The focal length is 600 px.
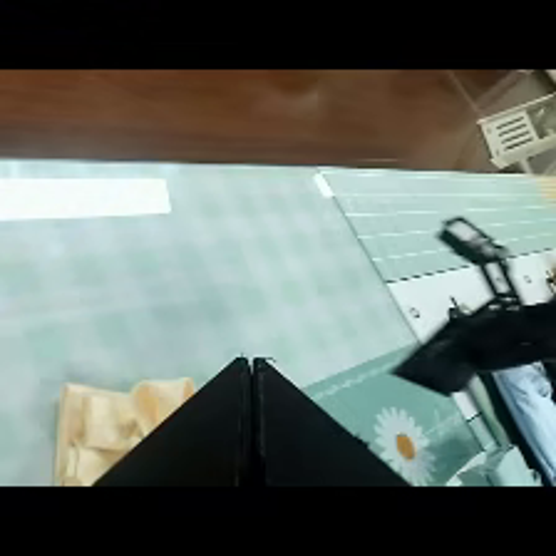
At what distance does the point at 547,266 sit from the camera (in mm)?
1586

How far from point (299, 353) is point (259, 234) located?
0.201 m

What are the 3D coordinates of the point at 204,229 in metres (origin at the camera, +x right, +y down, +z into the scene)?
(-0.076, -0.082, 0.837)

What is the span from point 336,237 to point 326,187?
0.119 meters

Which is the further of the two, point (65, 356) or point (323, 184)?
point (323, 184)

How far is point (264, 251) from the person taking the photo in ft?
2.922

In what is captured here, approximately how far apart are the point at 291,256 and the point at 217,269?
0.526ft

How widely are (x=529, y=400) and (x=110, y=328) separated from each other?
75.7 cm

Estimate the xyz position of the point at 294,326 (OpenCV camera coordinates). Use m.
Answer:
(0.049, 0.055, 0.844)

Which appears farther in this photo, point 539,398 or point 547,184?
point 547,184

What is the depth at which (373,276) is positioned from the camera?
104.1 cm

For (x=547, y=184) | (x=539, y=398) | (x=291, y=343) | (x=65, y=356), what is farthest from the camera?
(x=547, y=184)

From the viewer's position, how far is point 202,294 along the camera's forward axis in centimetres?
76.8

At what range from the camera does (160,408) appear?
0.638 meters

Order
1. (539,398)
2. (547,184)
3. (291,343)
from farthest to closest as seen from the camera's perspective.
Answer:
1. (547,184)
2. (539,398)
3. (291,343)

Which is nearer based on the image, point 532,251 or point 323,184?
point 323,184

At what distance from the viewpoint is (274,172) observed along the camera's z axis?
40.39 inches

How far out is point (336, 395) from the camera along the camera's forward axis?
0.827m

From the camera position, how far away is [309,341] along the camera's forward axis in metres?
0.847

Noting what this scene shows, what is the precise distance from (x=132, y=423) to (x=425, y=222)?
876 millimetres

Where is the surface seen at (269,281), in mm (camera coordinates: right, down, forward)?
(15, -9, 862)

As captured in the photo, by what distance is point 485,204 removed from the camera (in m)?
1.548

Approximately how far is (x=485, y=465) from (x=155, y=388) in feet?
1.732
